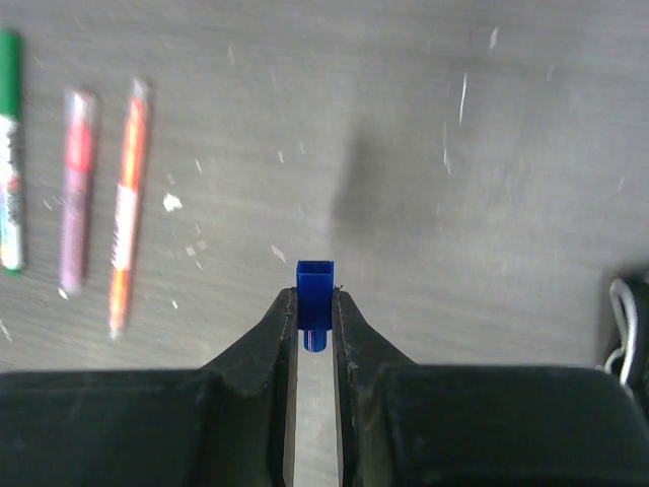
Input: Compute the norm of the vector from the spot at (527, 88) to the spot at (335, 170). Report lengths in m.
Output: 0.088 m
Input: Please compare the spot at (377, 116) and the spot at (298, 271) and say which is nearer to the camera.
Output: the spot at (298, 271)
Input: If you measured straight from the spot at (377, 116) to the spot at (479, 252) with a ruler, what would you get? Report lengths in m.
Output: 0.080 m
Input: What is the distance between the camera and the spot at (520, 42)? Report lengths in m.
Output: 0.157 m
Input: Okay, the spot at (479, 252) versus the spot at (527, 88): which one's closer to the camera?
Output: the spot at (527, 88)
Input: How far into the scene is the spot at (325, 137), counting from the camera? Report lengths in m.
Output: 0.186 m
